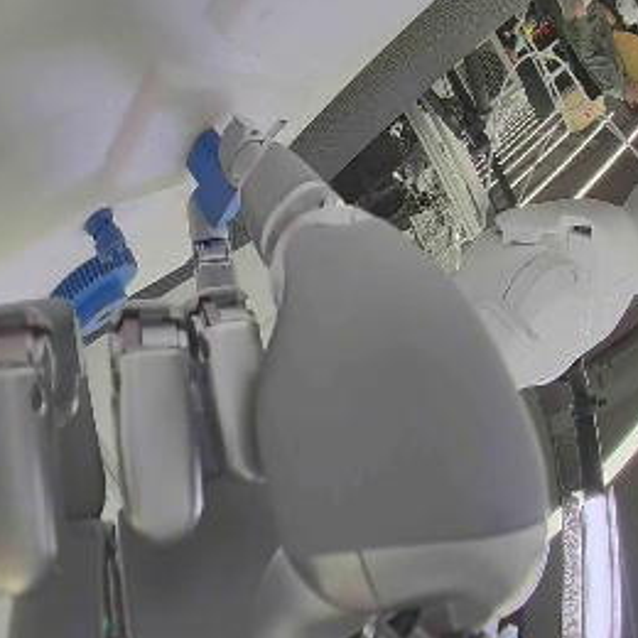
Depth reading at the point at (30, 285) (inches)? The range from the camera to the point at (30, 285) is 4.7 inches.
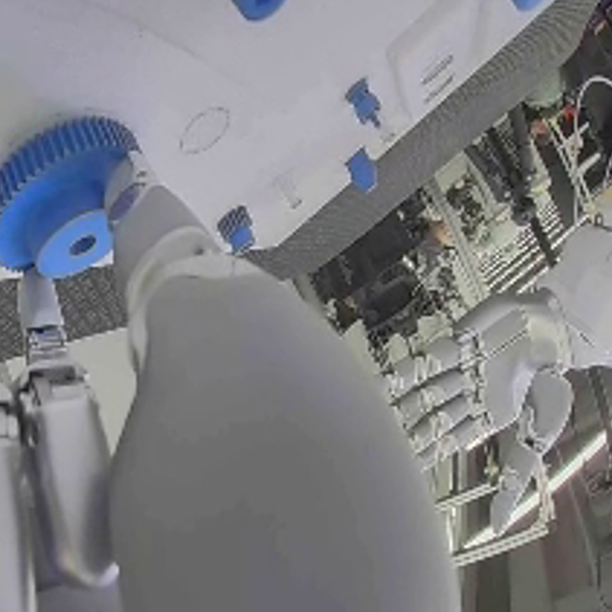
Depth reading at the point at (65, 56) (inches)? The range from the camera to the point at (65, 56) is 3.1 inches.
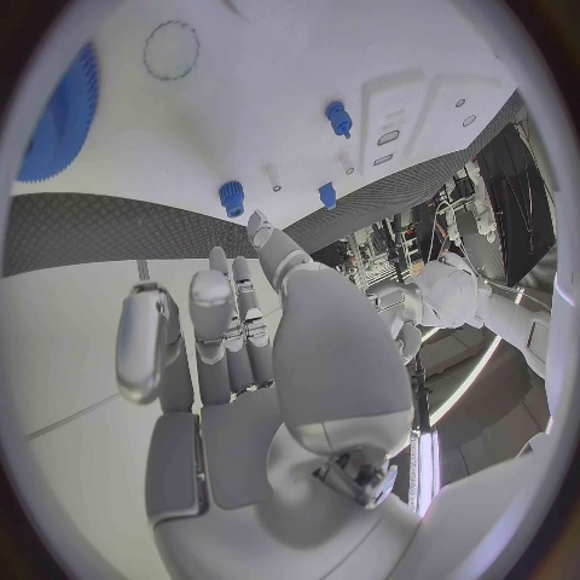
Depth reading at the point at (388, 209) (inches)? The range from the camera to the point at (388, 209) is 16.3 inches.
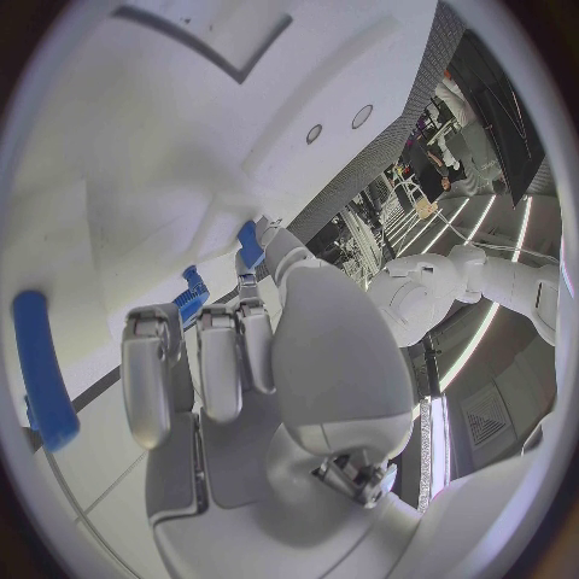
Depth reading at the point at (315, 165) (inches)? The range from the camera to the point at (315, 165) is 5.0 inches.
